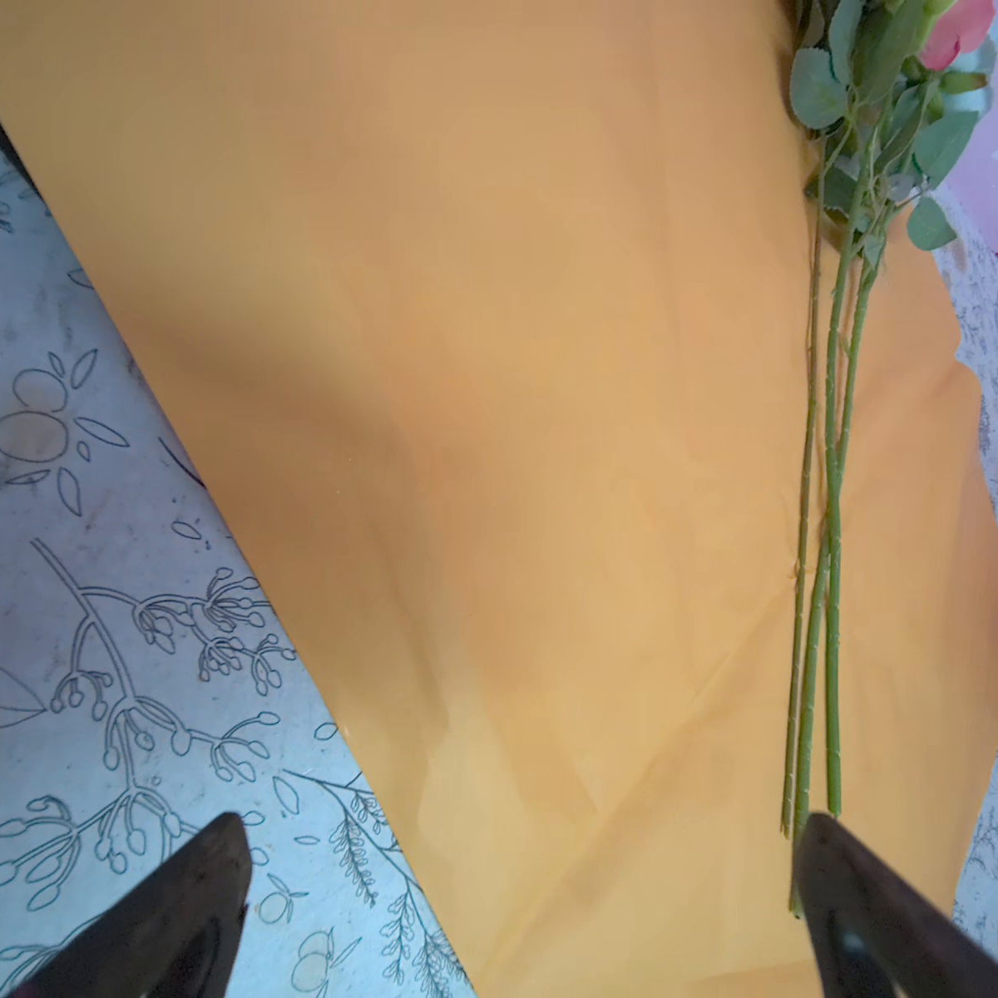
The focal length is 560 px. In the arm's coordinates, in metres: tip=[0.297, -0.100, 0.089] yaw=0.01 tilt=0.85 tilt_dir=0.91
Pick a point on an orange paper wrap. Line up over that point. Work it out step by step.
Orange paper wrap: pixel (436, 230)
Going straight down, the gripper lands at: (361, 757)
Error right in the image ≈ 0.016 m
Error up in the image ≈ 0.155 m
Image right, in the arm's axes = (cos(yaw), sin(yaw)) = (cos(0.01), sin(0.01)) = (1.000, 0.010)
Image up, in the arm's axes = (-sin(yaw), cos(yaw)) = (-0.010, 1.000)
Move = error right * image right + error up * image up = 0.016 * (1.000, 0.010) + 0.155 * (-0.010, 1.000) = (0.014, 0.155) m
Target = tip + move = (0.297, -0.100) + (0.014, 0.155) = (0.311, 0.055) m
Length of the move = sqrt(0.014^2 + 0.155^2) = 0.156 m
Already lined up (within 0.02 m)? 0.156 >= 0.02, so no
